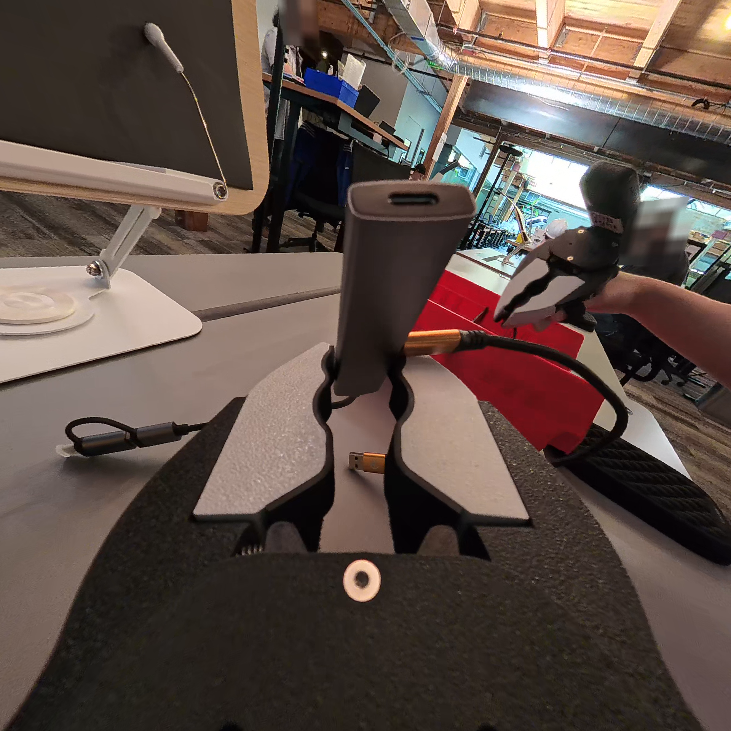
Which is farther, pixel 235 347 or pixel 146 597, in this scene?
pixel 235 347

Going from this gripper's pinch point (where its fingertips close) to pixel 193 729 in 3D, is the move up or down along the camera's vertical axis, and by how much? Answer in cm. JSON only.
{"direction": "down", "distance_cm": 5.1}

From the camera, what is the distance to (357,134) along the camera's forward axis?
2.231 metres

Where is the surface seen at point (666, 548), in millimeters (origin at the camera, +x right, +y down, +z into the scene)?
(280, 169, 285)

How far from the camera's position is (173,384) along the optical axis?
249 mm

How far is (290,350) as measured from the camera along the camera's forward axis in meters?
0.346

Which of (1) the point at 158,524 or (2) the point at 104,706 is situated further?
(1) the point at 158,524

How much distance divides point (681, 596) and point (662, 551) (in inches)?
1.66

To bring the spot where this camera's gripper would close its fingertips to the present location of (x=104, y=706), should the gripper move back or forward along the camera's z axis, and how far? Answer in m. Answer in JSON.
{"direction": "back", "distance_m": 0.106}

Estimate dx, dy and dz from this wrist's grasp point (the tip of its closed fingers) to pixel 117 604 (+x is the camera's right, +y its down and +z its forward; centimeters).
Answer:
(-3.9, 4.7, -9.5)

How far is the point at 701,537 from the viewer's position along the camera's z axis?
0.941ft

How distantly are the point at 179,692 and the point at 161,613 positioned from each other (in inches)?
0.41

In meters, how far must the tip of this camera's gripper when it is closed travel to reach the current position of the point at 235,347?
0.218

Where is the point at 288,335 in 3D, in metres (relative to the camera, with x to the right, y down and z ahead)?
(-0.093, -0.036, 0.371)

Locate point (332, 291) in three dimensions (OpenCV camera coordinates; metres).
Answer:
(-0.059, -0.131, 0.547)

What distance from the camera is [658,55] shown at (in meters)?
3.884

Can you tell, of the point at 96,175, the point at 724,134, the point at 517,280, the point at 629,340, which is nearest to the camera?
the point at 96,175

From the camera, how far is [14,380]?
20.5cm

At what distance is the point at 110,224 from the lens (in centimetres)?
224.4

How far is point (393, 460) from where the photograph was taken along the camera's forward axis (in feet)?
0.250

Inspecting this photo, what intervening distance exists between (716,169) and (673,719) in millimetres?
7020

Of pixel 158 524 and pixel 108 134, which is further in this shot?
pixel 108 134

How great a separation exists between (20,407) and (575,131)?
7.023m

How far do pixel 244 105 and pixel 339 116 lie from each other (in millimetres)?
2259

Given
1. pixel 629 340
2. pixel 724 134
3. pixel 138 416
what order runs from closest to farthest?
1. pixel 138 416
2. pixel 629 340
3. pixel 724 134

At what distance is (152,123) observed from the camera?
0.665 ft

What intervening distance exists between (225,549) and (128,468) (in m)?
0.174
